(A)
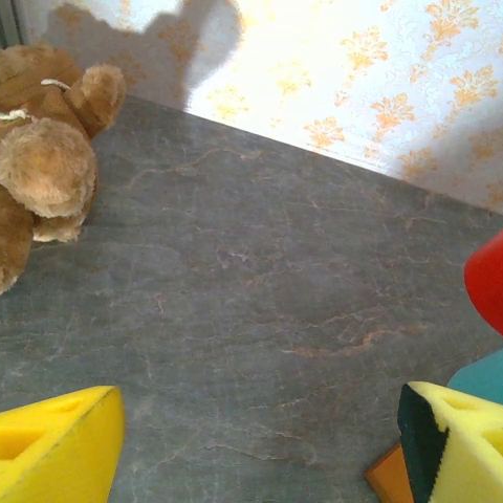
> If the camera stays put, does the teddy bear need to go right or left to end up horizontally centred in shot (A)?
Right.
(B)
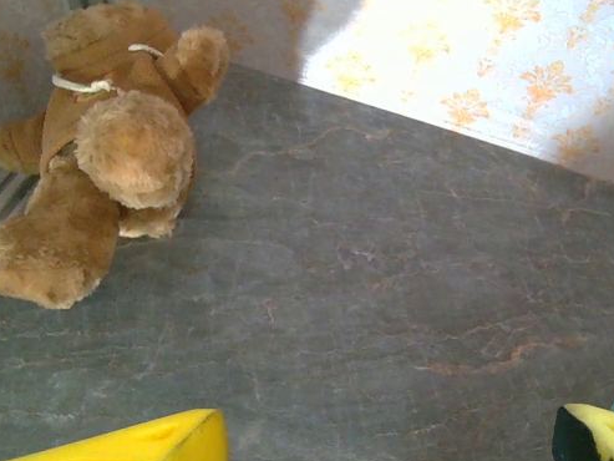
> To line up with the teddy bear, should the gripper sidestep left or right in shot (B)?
Left.
